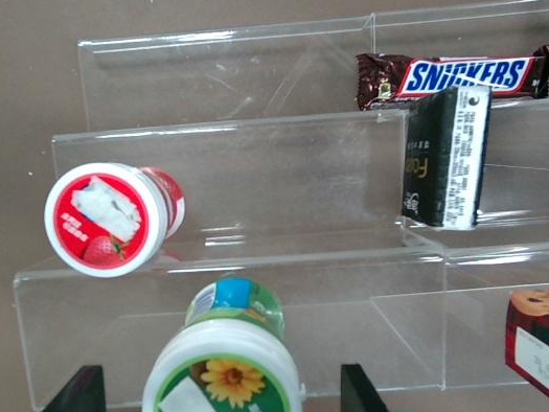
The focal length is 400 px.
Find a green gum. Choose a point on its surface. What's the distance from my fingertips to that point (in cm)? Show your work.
Where the fingertips would meet: pixel (224, 369), depth ≈ 15.5 cm
Green gum: pixel (224, 404), depth ≈ 13.1 cm
Ahead = object depth − fingertip depth = 13.1 − 15.5 = -2.4 cm
Right of the fingertips ≈ 0.1 cm
Down from the fingertips ≈ 0.3 cm
Distance = √(ahead² + right² + down²) = √((-2.4)² + 0.1² + 0.3²) = 2.4 cm
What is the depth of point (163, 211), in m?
0.194
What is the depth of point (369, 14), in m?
0.332
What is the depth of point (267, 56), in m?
0.338
